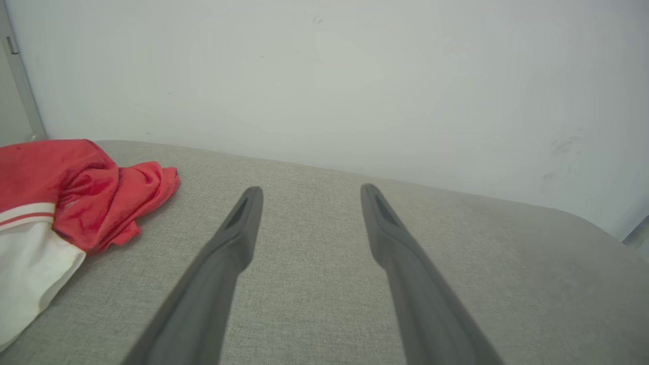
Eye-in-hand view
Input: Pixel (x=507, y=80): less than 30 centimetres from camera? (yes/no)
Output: no
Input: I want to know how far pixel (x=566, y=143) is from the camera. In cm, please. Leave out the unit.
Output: 66.2
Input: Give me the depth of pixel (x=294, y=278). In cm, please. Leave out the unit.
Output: 24.2
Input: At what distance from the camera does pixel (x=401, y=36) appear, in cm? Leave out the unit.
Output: 53.4
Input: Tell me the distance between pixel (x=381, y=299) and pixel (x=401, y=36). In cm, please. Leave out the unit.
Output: 52.9
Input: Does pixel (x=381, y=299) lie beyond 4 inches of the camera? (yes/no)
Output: yes
